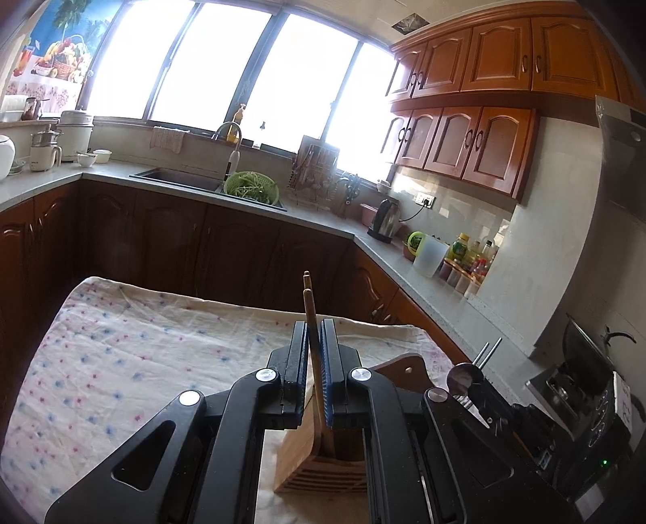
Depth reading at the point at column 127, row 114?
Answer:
121 centimeters
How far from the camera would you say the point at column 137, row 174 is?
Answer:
97 centimeters
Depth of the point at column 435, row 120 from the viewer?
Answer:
112 centimeters
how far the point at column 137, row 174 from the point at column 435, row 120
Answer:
162 centimeters
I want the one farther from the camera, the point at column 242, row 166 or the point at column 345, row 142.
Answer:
The point at column 345, row 142
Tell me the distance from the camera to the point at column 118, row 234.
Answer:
93 centimeters
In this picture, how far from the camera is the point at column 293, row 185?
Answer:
143 centimeters
